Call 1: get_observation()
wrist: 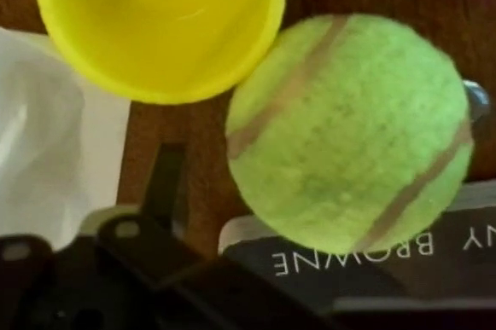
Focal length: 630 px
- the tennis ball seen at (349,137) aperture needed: 57 mm.
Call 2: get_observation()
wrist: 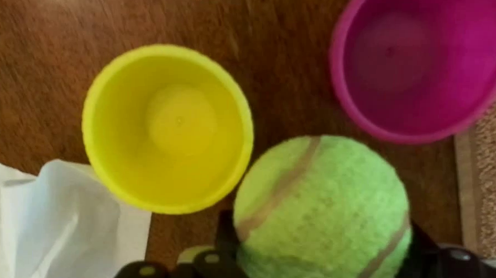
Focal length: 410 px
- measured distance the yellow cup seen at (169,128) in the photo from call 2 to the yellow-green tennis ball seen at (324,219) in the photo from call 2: 81 mm.
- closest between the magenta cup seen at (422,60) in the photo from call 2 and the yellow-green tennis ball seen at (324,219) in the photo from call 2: The yellow-green tennis ball.
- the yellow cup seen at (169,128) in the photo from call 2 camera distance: 171 mm.
